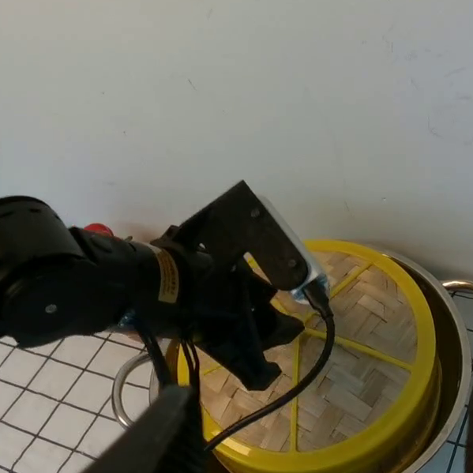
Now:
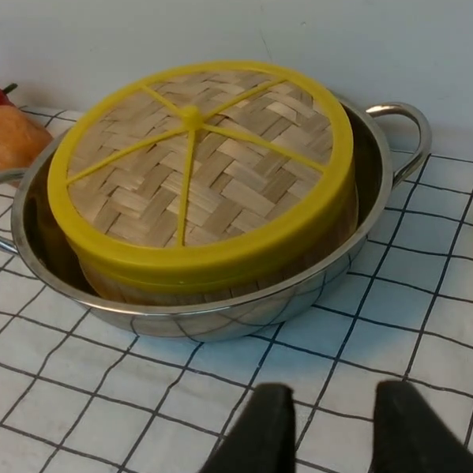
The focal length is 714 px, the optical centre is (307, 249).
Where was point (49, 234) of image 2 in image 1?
hidden
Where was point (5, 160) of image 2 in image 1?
hidden
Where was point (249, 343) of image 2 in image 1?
out of view
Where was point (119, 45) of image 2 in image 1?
hidden
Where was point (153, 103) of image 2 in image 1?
hidden
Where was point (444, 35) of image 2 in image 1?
out of view
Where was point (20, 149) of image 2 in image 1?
hidden
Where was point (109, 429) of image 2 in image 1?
out of view
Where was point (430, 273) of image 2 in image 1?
out of view
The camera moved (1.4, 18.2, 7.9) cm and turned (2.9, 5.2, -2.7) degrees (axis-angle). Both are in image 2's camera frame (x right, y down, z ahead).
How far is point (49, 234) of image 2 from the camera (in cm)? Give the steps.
In image 1: hidden, so can't triangulate
Depth by eye: about 52.0 cm
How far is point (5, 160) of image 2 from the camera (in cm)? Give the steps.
In image 1: hidden, so can't triangulate
Depth by eye: about 62.4 cm
